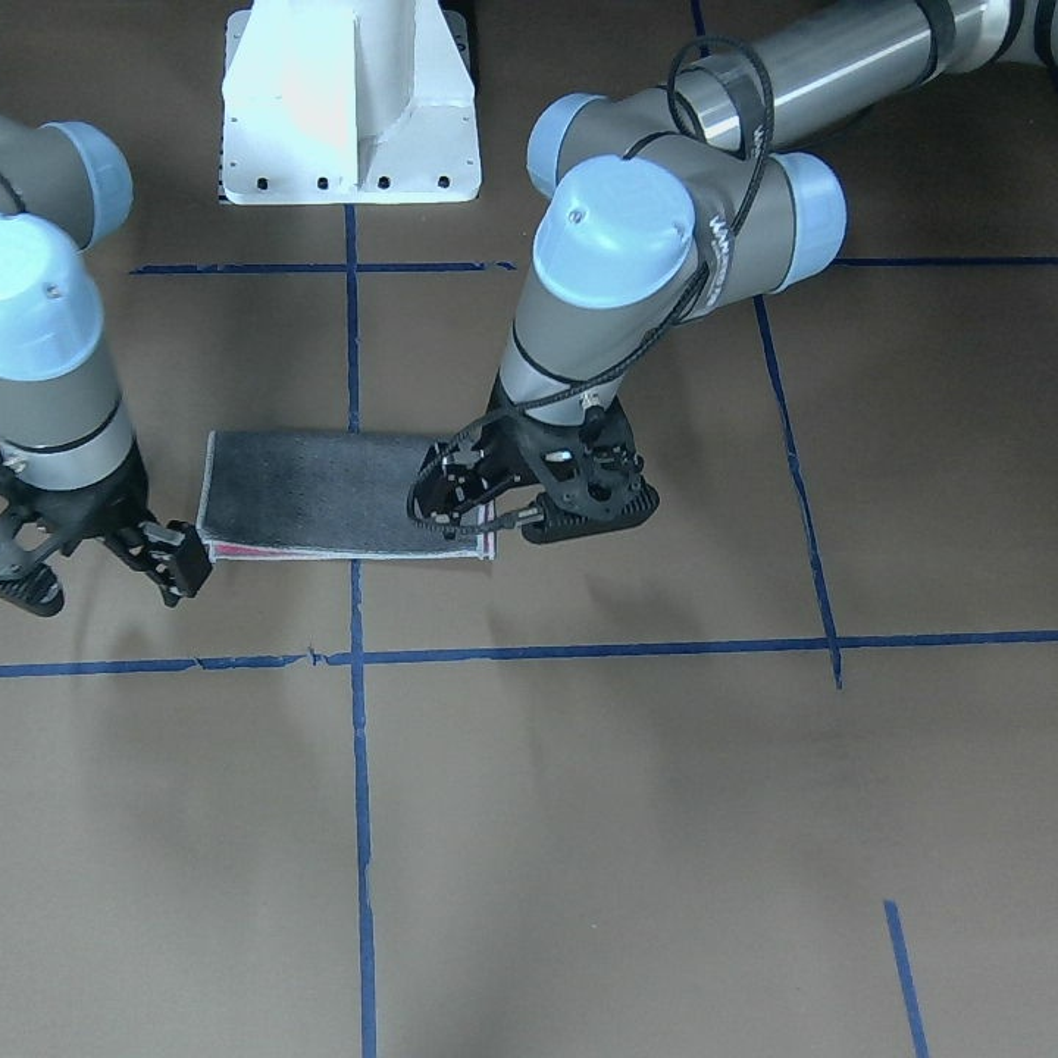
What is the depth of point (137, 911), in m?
0.748
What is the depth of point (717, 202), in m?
0.553
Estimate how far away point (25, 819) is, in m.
0.774
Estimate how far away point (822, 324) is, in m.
0.995
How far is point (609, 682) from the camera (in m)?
0.833
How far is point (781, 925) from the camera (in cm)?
76.0
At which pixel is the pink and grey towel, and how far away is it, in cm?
(266, 494), 88.3 cm
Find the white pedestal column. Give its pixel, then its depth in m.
(325, 102), 1.006 m
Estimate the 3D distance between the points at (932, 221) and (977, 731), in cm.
54.3
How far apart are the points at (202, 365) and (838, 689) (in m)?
0.629
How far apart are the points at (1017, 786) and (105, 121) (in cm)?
105.8
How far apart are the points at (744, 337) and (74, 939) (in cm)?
78.2
